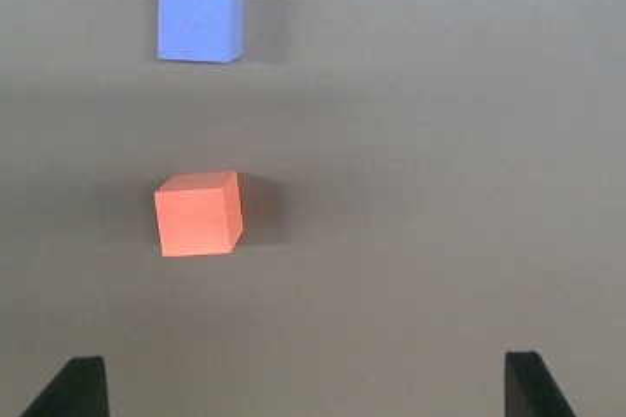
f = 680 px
Going by the picture alone, is the orange block at (199, 213) up or down from the purple block at (199, 23)? One word.
down
Horizontally speaking, does the orange block at (199, 213) need to move left or right to be in the middle of the image?
right
Moving right, would the purple block at (199, 23) be retreating from the gripper?
no
After a forward step of 800 mm, would the gripper's fingertips sit short of the purple block at (199, 23)?
no
